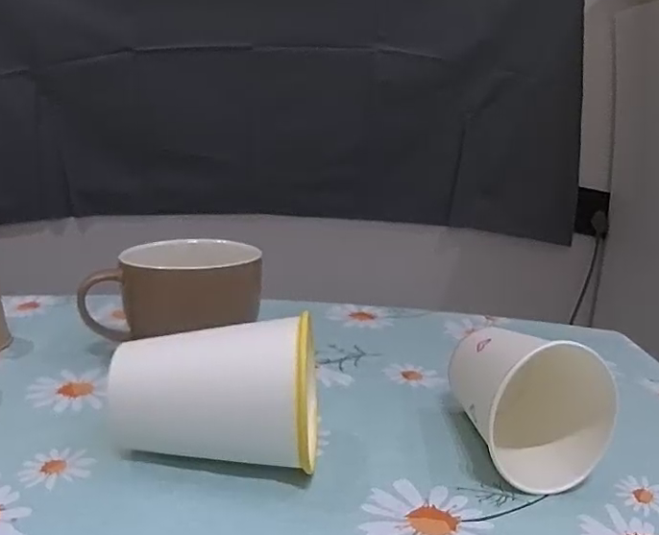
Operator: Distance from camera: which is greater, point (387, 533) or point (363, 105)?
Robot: Of point (387, 533) and point (363, 105), the one with the larger depth is point (363, 105).
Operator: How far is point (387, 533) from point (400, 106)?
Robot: Point (387, 533) and point (400, 106) sit about 88.1 cm from each other.
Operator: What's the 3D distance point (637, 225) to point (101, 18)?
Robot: Point (637, 225) and point (101, 18) sit about 98.9 cm from each other.
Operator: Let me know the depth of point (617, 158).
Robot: The camera is separated from point (617, 158) by 101.9 cm.
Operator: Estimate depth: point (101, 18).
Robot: The distance from the camera to point (101, 18) is 95.2 cm.
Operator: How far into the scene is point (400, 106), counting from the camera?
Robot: Point (400, 106) is at a depth of 100.8 cm.
